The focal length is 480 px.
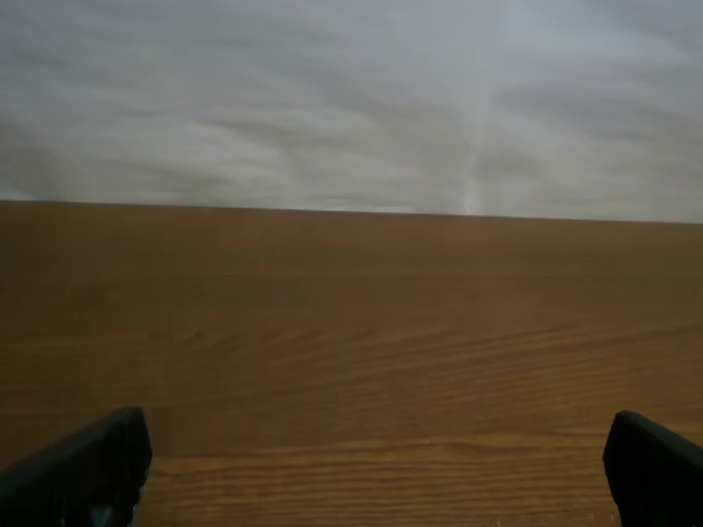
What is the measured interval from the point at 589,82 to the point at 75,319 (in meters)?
0.644

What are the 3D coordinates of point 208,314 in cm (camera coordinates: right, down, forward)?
(-12.7, 4.5, 43.0)

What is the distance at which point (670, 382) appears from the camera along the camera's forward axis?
1.287 feet

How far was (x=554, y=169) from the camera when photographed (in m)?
0.663

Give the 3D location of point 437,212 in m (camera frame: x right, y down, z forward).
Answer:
(0.124, -0.073, 0.678)

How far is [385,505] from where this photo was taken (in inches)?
10.95

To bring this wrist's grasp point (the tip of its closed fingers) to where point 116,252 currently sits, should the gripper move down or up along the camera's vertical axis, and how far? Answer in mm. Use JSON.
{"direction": "up", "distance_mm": 48}

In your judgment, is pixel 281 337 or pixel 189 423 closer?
pixel 189 423

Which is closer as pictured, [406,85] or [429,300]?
[429,300]

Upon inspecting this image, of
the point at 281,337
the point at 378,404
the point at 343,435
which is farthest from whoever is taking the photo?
the point at 281,337

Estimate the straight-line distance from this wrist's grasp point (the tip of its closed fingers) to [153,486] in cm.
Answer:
23.9

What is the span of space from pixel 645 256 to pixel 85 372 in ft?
2.120

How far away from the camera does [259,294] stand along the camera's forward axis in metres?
0.463

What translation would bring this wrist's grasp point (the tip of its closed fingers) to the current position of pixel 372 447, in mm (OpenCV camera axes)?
(10, 86, 218)

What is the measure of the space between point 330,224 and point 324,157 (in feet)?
0.289

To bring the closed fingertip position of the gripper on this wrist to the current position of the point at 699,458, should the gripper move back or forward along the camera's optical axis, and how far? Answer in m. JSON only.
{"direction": "back", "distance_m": 0.025}

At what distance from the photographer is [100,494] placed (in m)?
0.088

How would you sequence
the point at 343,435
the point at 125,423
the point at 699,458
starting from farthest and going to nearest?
the point at 343,435
the point at 125,423
the point at 699,458

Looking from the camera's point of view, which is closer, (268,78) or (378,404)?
(378,404)

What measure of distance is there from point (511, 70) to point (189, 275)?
1.494 ft

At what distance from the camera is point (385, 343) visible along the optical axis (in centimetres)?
41.2

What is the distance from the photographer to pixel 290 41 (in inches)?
21.51

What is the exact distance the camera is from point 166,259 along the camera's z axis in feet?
1.659

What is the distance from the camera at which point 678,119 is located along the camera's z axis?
0.643m

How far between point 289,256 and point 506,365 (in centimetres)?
26.0

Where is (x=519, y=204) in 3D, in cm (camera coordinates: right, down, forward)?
(24.6, -8.7, 68.5)

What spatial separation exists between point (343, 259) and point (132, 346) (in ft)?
0.773
